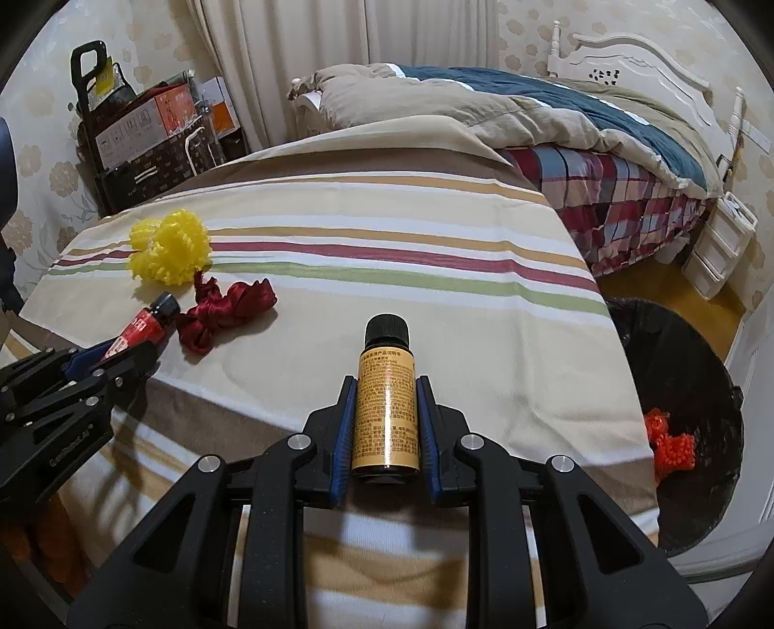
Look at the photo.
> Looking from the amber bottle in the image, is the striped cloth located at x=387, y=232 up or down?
up
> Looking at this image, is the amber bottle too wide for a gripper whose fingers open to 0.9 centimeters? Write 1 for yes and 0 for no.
1
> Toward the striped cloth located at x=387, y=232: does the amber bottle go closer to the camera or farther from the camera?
farther
